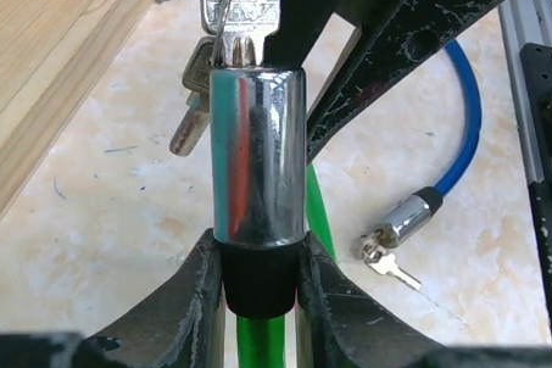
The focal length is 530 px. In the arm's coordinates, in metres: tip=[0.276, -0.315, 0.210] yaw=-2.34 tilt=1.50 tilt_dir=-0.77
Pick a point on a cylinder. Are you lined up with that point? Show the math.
Cylinder: pixel (258, 96)
Where the gripper would land if lowered straight down: (262, 245)
Gap right in the picture ≈ -0.006 m
Gap up in the picture ≈ 0.009 m
Picture right, in the arm's axes = (cos(yaw), sin(yaw)) = (cos(-2.34), sin(-2.34)) = (-0.696, -0.718)
Picture up, in the arm's axes = (-sin(yaw), cos(yaw)) = (0.718, -0.696)
Move = gap right × picture right + gap up × picture up = -0.006 × (-0.696, -0.718) + 0.009 × (0.718, -0.696) = (0.011, -0.002) m
New position = tip + move = (0.276, -0.315) + (0.011, -0.002) = (0.287, -0.317) m
Length of the move = √(0.011² + (-0.002)²) = 0.011 m
Lined up (within 0.02 m)? 0.011 < 0.02, so yes
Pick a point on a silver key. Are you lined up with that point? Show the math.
Silver key: pixel (244, 23)
Where the gripper would land if lowered straight down: (262, 245)
Gap right in the picture ≈ -0.009 m
Gap up in the picture ≈ 0.026 m
Picture right, in the arm's axes = (cos(yaw), sin(yaw)) = (cos(-2.34), sin(-2.34)) = (-0.696, -0.718)
Picture up, in the arm's axes = (-sin(yaw), cos(yaw)) = (0.718, -0.696)
Move = gap right × picture right + gap up × picture up = -0.009 × (-0.696, -0.718) + 0.026 × (0.718, -0.696) = (0.025, -0.012) m
New position = tip + move = (0.276, -0.315) + (0.025, -0.012) = (0.301, -0.327) m
Length of the move = √(0.025² + (-0.012)²) = 0.028 m
Lined up (within 0.02 m)? 0.028 ≥ 0.02, so no
